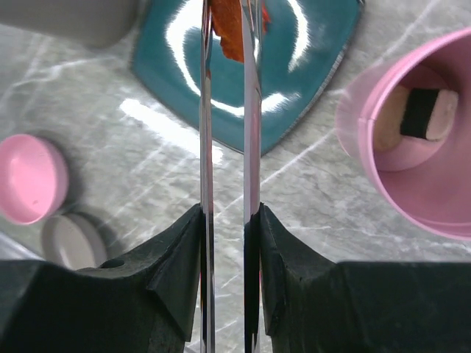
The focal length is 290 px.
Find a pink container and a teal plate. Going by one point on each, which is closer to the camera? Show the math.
Pink container: at (33, 168), depth: about 37.5 cm
Teal plate: at (306, 38), depth: about 26.1 cm
Compare the depths: 26.1 < 37.5
Closer to the camera: teal plate
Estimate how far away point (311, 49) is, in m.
0.262
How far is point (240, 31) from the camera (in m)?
0.138
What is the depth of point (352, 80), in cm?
27.8
